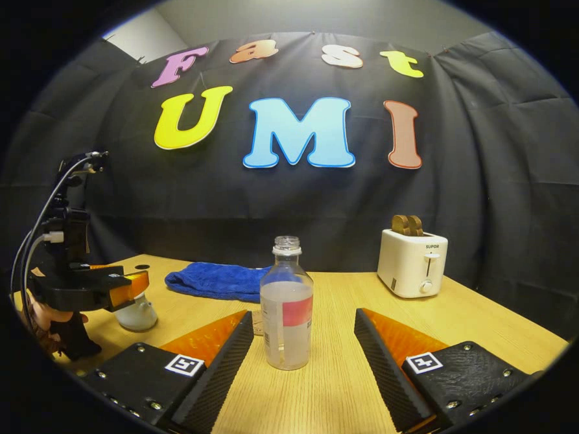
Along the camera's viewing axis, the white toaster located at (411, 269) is 349 millimeters out.
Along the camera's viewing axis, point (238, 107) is 612 millimeters out.
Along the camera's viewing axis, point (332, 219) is 591 millimeters out.
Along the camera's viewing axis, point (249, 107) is 609 millimeters out.
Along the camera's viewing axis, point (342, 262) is 592 millimeters out.
